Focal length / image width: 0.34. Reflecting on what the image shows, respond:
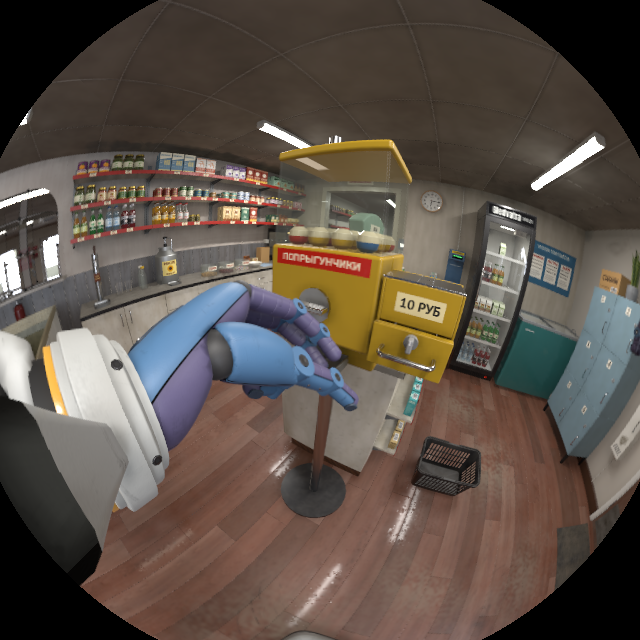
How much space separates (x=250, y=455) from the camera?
46.38 inches

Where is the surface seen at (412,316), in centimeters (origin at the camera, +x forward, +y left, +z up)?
(35.8, -16.3, 0.6)

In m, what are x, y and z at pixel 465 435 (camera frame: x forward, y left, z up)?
(1.331, -1.209, -0.960)

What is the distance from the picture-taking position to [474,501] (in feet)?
2.562

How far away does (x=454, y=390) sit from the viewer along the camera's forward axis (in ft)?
6.189

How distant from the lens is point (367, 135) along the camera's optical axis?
4.302ft

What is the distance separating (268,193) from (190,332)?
3.342m

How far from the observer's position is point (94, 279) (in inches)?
41.45

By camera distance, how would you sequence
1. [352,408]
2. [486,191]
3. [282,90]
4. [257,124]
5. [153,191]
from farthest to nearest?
[486,191] > [153,191] > [257,124] > [282,90] > [352,408]

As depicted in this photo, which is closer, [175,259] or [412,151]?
[412,151]

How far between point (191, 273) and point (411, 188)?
2950 millimetres

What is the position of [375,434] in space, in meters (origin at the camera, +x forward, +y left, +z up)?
(0.914, -0.266, -0.549)

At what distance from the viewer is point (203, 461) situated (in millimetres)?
1052

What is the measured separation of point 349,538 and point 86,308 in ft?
7.957

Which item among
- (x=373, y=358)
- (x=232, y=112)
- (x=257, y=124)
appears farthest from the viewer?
(x=257, y=124)

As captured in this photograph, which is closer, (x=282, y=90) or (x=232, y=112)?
(x=282, y=90)

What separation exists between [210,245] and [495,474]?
356.8 cm

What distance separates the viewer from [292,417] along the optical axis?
120.5cm

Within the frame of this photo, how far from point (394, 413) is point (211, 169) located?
2608 mm

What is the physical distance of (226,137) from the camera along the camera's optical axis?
51.89 inches

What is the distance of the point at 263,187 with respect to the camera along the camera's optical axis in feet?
8.173

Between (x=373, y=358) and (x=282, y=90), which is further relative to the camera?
(x=282, y=90)

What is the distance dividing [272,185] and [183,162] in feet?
4.355
